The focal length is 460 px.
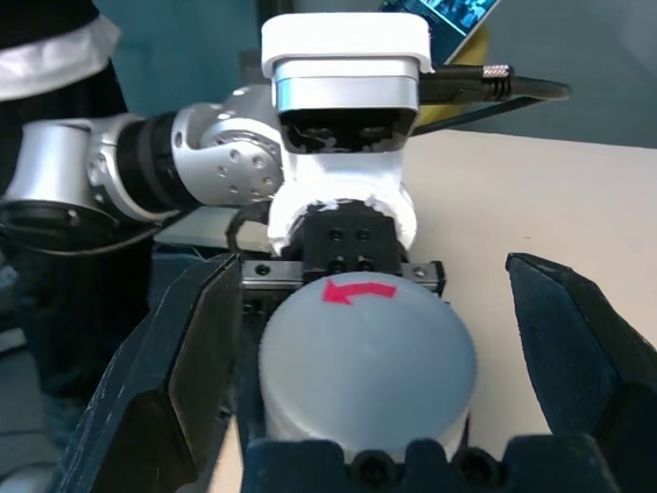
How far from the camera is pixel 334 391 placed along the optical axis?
9.6 centimetres

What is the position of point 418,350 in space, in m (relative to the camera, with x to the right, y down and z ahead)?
(0.021, 0.024, 0.104)

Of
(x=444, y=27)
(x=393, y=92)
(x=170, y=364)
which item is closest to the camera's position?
(x=170, y=364)

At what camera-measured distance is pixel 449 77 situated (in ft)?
0.55

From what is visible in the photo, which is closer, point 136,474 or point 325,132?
point 136,474

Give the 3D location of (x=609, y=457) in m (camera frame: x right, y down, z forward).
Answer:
(0.050, 0.038, 0.079)

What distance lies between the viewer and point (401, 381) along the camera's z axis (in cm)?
9.8

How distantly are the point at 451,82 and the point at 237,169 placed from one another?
0.373ft

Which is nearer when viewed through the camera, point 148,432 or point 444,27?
point 148,432

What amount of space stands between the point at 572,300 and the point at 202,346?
0.07 metres

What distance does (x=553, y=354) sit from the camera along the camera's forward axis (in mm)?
95

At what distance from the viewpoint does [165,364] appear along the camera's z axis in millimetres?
79

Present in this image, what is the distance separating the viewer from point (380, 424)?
0.09m

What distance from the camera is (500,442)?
0.29 metres

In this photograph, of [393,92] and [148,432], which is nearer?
[148,432]

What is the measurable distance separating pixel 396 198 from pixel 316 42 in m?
0.07

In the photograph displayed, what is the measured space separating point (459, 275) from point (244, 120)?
0.838 ft

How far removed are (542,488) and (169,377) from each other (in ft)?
0.19

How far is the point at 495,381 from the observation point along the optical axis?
32.6cm

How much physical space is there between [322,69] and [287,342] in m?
0.08

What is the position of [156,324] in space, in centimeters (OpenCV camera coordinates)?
(-3.3, 1.5, 8.8)

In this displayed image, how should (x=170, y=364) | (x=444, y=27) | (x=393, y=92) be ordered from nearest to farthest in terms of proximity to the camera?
(x=170, y=364) → (x=393, y=92) → (x=444, y=27)

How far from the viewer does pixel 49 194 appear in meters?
0.27
